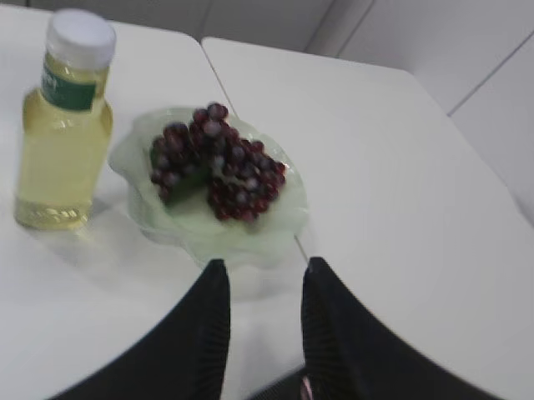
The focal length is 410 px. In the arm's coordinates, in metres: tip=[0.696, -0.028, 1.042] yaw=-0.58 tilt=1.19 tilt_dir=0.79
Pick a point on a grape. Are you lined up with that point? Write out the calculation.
Grape: pixel (217, 167)
Where the gripper would land, going straight down: below the image
Offset right in the image ≈ 0.056 m
Offset up in the image ≈ 0.248 m
Image right, in the arm's axes = (cos(yaw), sin(yaw)) = (cos(-0.58), sin(-0.58)) = (0.836, -0.548)
Image up, in the arm's axes = (-sin(yaw), cos(yaw)) = (0.548, 0.836)
Move = offset right * image right + offset up * image up = 0.056 * (0.836, -0.548) + 0.248 * (0.548, 0.836) = (0.183, 0.177) m
Target = tip + move = (0.696, -0.028) + (0.183, 0.177) = (0.879, 0.149) m
Length of the move = sqrt(0.183^2 + 0.177^2) = 0.255 m
Lined up (within 0.02 m)? 0.255 >= 0.02, so no
